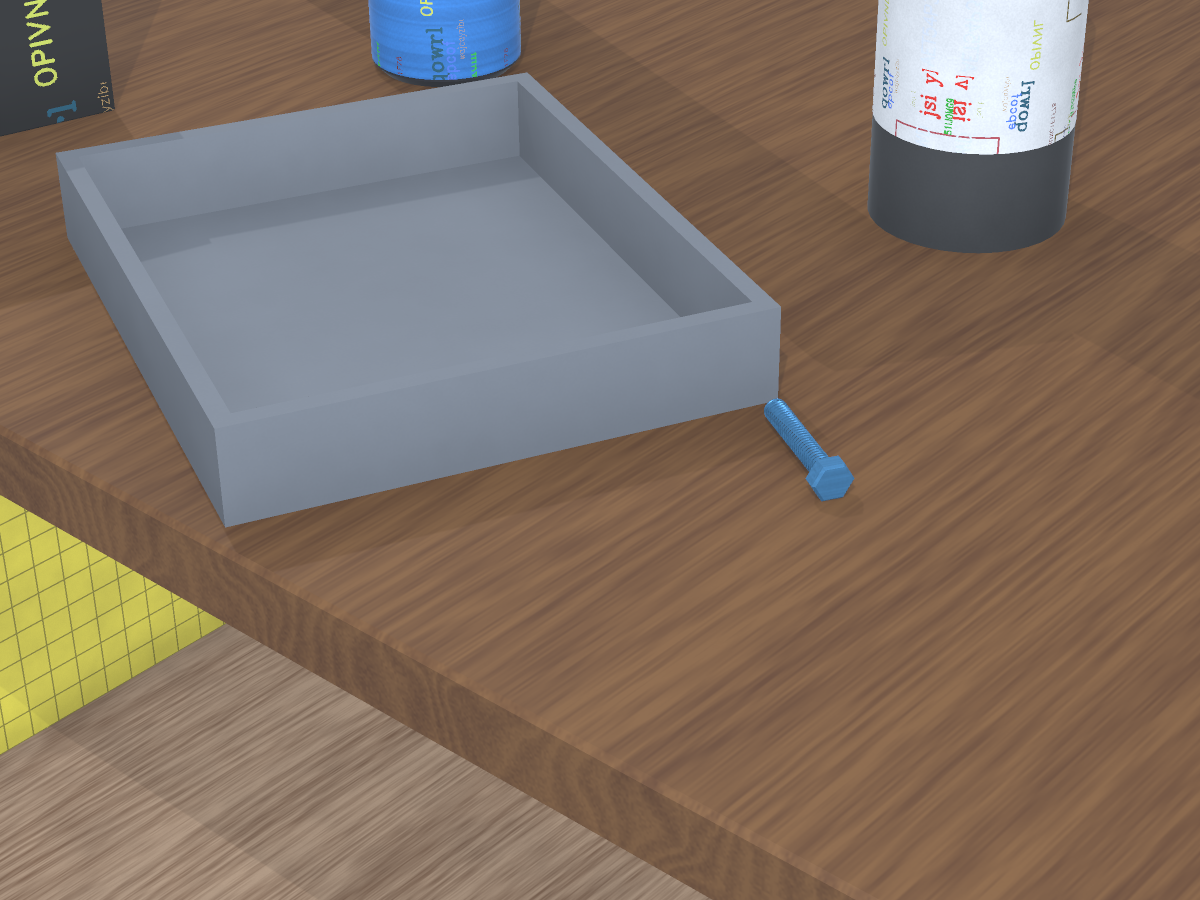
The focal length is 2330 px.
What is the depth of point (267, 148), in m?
0.896
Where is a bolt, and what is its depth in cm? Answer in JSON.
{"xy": [818, 464], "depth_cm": 71.9}
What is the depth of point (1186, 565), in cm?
69.1
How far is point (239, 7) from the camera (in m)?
1.098
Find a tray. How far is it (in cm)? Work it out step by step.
Position in the image: (405, 289)
Opposite edges: (125, 343), (681, 216)
Span in the image = sqrt((681 - 125)^2 + (343 - 216)^2) = 570 px
Physical span ≈ 19.7 cm
Distance = focal length * physical span / span in the image = 2330 * 19.7 / 570 = 80.5 cm
